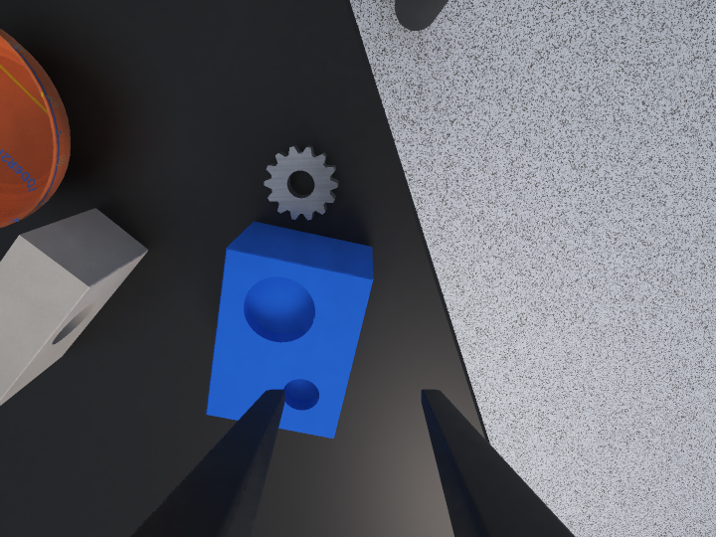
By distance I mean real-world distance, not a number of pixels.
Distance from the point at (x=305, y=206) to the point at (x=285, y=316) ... 5 cm
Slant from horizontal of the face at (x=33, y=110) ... 0 degrees
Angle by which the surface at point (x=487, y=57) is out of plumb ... 90 degrees
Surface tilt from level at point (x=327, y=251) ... 90 degrees
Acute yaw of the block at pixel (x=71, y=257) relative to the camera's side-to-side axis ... 47 degrees
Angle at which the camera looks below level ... 70 degrees
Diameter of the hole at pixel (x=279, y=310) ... 3 cm
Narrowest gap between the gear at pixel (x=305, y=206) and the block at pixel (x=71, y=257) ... 7 cm
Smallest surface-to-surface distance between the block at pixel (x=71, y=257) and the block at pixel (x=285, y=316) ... 5 cm
